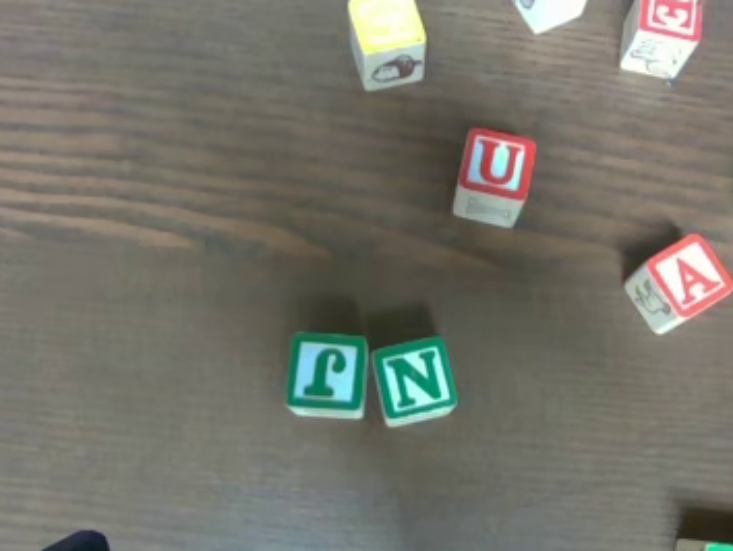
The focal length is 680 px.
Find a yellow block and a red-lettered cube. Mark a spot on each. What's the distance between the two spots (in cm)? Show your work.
Yellow block: pixel (384, 13), depth ≈ 30.3 cm
Red-lettered cube: pixel (678, 284), depth ≈ 28.5 cm
Gap across the image ≈ 17.7 cm
Depth gap = 30.3 − 28.5 = 1.8 cm
Total distance = √(gap across the image² + depth gap²) = √(17.7² + 1.8²) = 17.8 cm
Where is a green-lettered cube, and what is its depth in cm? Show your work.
Location: (328, 355)
Edges: (325, 417), (330, 334)
Size in the image = √((330 − 325)² + (417 − 334)²) = 83 px
Actual size ≈ 3.3 cm
Distance = focal length × actual size / size in the image = 680 × 3.3 / 83 = 27.0 cm
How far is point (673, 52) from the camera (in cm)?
32.4
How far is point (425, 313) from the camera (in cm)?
30.6
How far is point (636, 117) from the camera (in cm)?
33.7
